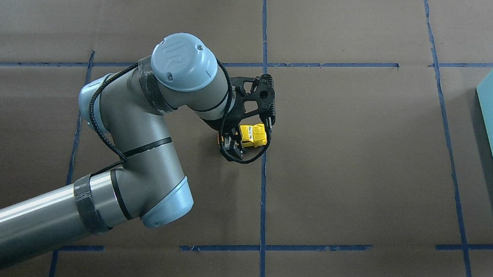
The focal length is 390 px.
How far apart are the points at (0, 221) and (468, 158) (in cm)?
82.6
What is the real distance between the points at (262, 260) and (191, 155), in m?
0.26
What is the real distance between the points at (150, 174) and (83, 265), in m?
0.36
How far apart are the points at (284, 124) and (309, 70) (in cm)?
14.3
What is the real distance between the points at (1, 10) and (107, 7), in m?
0.26
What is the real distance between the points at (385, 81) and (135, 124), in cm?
58.2
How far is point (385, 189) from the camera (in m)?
0.80
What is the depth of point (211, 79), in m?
0.53
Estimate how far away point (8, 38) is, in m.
0.92
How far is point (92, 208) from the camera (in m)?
0.50
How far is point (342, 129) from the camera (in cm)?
84.5
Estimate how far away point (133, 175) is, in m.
0.52
